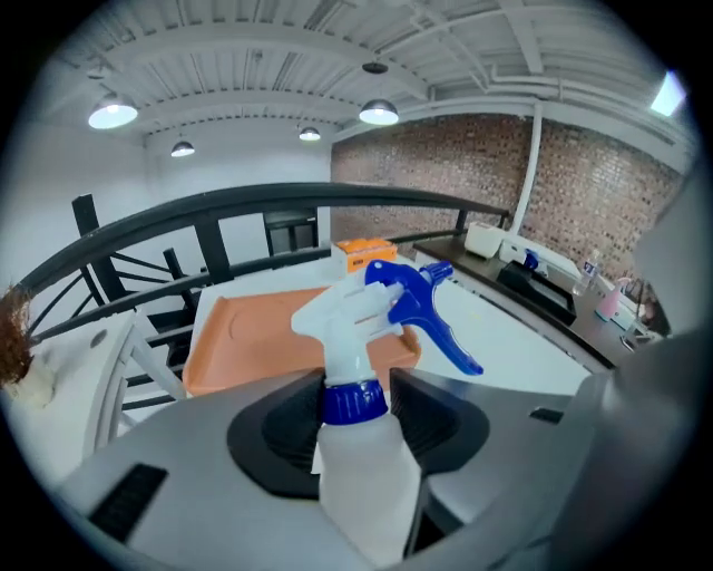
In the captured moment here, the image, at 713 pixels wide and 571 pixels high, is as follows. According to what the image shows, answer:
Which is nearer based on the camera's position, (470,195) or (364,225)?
(470,195)

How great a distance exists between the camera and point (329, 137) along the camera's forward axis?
5.117 meters

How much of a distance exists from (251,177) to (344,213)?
3.525 m

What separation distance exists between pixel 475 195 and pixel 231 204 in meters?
3.551

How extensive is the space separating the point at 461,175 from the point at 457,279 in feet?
10.395

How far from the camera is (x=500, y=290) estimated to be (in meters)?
0.504

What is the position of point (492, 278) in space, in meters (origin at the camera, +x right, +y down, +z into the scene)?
(0.521, -0.022, 0.551)

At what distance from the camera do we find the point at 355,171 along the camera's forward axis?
487.8cm

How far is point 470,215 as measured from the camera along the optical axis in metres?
2.707

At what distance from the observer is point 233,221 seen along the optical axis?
4.614m

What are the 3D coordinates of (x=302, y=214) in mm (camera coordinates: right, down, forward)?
(-2299, -2855, 6471)

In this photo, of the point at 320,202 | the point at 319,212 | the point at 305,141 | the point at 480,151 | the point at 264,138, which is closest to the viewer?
the point at 320,202

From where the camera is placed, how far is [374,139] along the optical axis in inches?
151.78

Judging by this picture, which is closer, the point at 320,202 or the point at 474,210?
the point at 320,202

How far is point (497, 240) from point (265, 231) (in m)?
6.690

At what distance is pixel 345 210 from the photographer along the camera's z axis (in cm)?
605.2

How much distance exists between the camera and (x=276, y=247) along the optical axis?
664.8 centimetres
